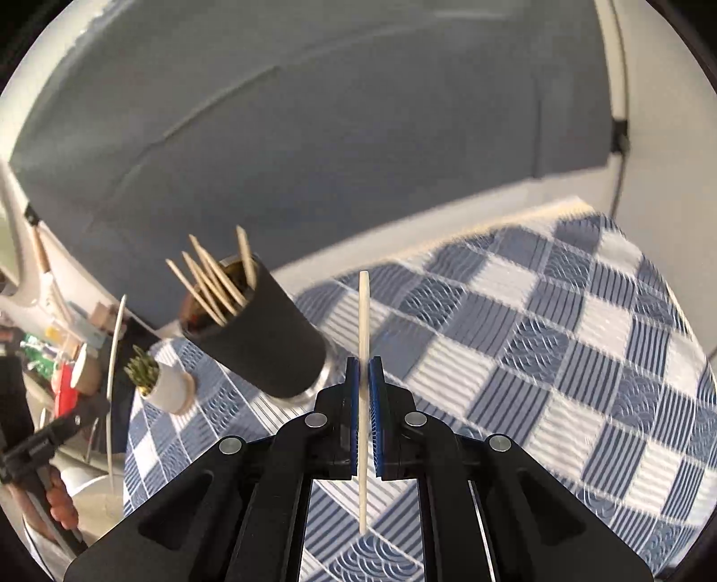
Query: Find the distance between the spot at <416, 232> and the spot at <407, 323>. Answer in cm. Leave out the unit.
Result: 19
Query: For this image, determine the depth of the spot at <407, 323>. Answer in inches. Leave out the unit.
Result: 13
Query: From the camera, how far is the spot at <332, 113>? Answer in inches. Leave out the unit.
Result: 12
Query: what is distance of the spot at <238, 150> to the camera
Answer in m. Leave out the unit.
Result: 0.32
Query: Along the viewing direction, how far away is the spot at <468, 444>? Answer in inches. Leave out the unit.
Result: 3
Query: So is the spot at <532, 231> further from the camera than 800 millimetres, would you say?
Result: no
